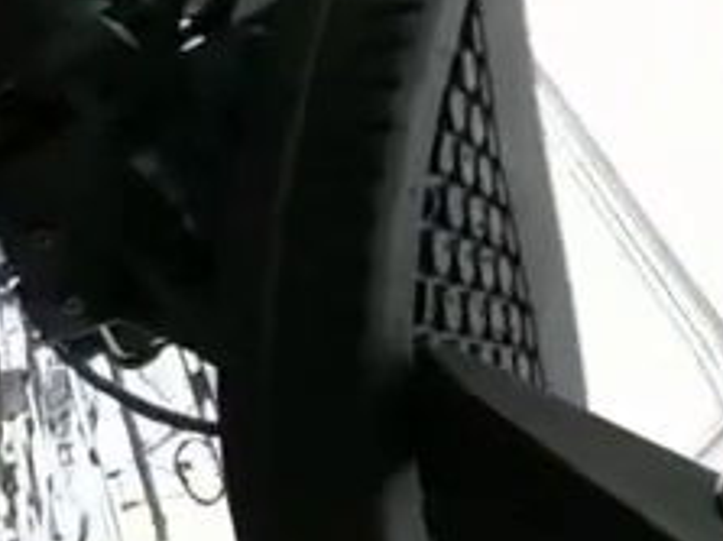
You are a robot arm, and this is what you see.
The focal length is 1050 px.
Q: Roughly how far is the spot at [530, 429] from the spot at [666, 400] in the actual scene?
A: The real-world distance between the spot at [530, 429] and the spot at [666, 400] is approximately 3.167 meters.
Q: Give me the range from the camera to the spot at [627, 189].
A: The picture puts the spot at [627, 189] at a depth of 3.081 meters.
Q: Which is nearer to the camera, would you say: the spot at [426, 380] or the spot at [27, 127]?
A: Checking the spot at [426, 380] against the spot at [27, 127], the one with less depth is the spot at [426, 380].
